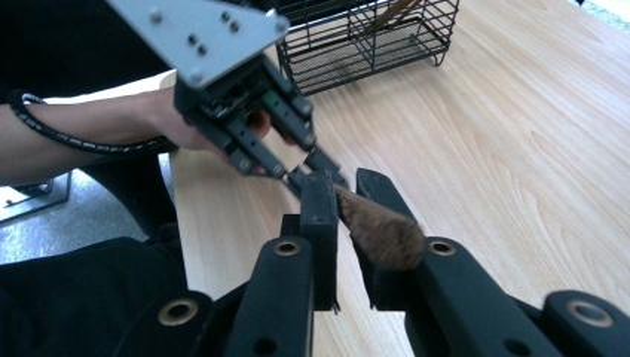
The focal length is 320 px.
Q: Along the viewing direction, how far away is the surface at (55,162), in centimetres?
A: It's roughly 32.1 cm from the lens.
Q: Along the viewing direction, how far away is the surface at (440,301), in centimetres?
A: Depth: 5.9 cm.
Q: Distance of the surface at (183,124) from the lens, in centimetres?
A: Around 26.5 cm.
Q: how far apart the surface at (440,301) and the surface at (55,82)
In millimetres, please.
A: I'd say 1500 mm.
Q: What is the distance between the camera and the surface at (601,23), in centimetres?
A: Its depth is about 42.8 cm.
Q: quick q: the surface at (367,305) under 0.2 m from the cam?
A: no
